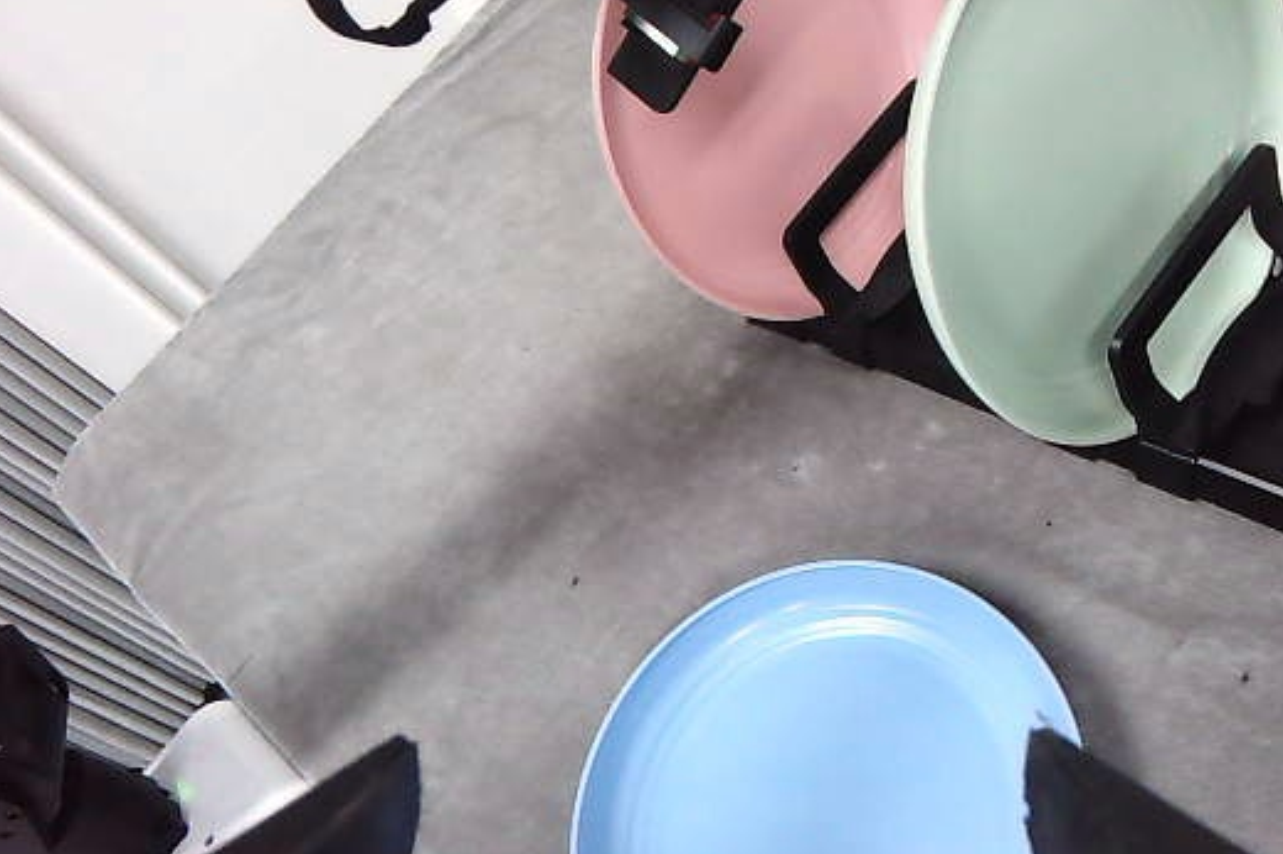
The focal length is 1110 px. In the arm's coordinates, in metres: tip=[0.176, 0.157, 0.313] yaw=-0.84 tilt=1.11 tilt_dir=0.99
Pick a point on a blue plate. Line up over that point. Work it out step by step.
Blue plate: at (822, 818)
Spot straight below the gripper: below the picture
Error right in the picture ~ -0.093 m
Error up in the picture ~ 0.120 m
Picture right, in the arm's axes = (cos(yaw), sin(yaw)) = (cos(-0.84), sin(-0.84)) = (0.667, -0.745)
Picture up, in the arm's axes = (-sin(yaw), cos(yaw)) = (0.745, 0.667)
Move = error right * picture right + error up * picture up = -0.093 * (0.667, -0.745) + 0.120 * (0.745, 0.667) = (0.027, 0.149) m
Goal = tip + move = (0.176, 0.157) + (0.027, 0.149) = (0.203, 0.306) m
Length of the move = sqrt(0.027**2 + 0.149**2) = 0.151 m
Lined up to begin with (within 0.02 m)? 0.151 >= 0.02, so no
